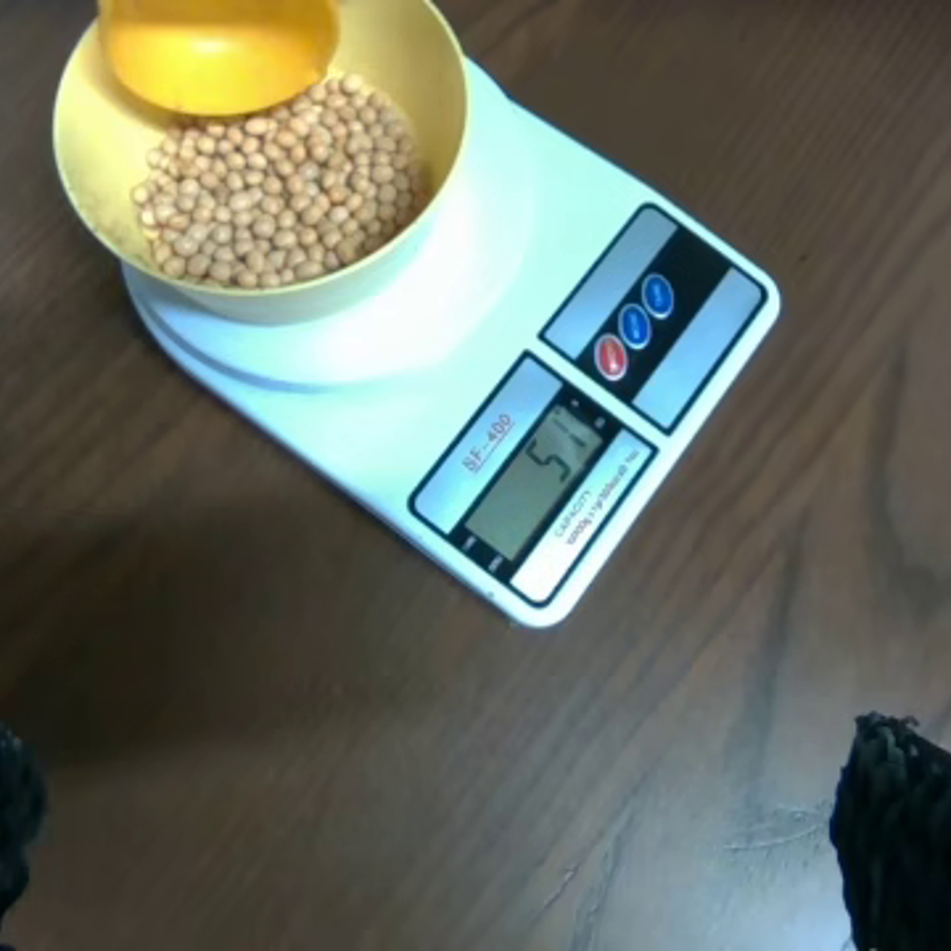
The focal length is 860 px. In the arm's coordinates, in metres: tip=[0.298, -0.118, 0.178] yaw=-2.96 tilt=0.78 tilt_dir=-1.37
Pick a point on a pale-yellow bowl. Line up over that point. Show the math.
Pale-yellow bowl: at (262, 159)
Spot straight below the gripper: (453, 770)
Gap right in the image ~ -0.063 m
Gap up in the image ~ 0.188 m
Image right, in the arm's axes = (cos(yaw), sin(yaw)) = (cos(-2.96), sin(-2.96)) = (-0.984, -0.181)
Image up, in the arm's axes = (-sin(yaw), cos(yaw)) = (0.181, -0.984)
Move = gap right * image right + gap up * image up = -0.063 * (-0.984, -0.181) + 0.188 * (0.181, -0.984) = (0.096, -0.174) m
New position = tip + move = (0.298, -0.118) + (0.096, -0.174) = (0.394, -0.292) m
Distance to move = sqrt(0.096**2 + (-0.174)**2) = 0.199 m
Already lined up (within 0.02 m)? 0.199 >= 0.02, so no
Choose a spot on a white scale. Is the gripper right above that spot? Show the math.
White scale: at (611, 397)
Spot straight below the gripper: (453, 770)
Gap right in the image ~ 0.052 m
Gap up in the image ~ 0.119 m
Image right, in the arm's axes = (cos(yaw), sin(yaw)) = (cos(-2.96), sin(-2.96)) = (-0.984, -0.181)
Image up, in the arm's axes = (-sin(yaw), cos(yaw)) = (0.181, -0.984)
Move = gap right * image right + gap up * image up = 0.052 * (-0.984, -0.181) + 0.119 * (0.181, -0.984) = (-0.030, -0.127) m
New position = tip + move = (0.298, -0.118) + (-0.030, -0.127) = (0.268, -0.245) m
Distance to move = sqrt((-0.030)**2 + (-0.127)**2) = 0.130 m
Lined up (within 0.02 m)? 0.130 >= 0.02, so no
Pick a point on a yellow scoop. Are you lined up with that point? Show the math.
Yellow scoop: at (215, 48)
Spot straight below the gripper: (453, 770)
Gap right in the image ~ -0.073 m
Gap up in the image ~ 0.207 m
Image right, in the arm's axes = (cos(yaw), sin(yaw)) = (cos(-2.96), sin(-2.96)) = (-0.984, -0.181)
Image up, in the arm's axes = (-sin(yaw), cos(yaw)) = (0.181, -0.984)
Move = gap right * image right + gap up * image up = -0.073 * (-0.984, -0.181) + 0.207 * (0.181, -0.984) = (0.109, -0.190) m
New position = tip + move = (0.298, -0.118) + (0.109, -0.190) = (0.407, -0.308) m
Distance to move = sqrt(0.109**2 + (-0.190)**2) = 0.219 m
Lined up (within 0.02 m)? 0.219 >= 0.02, so no
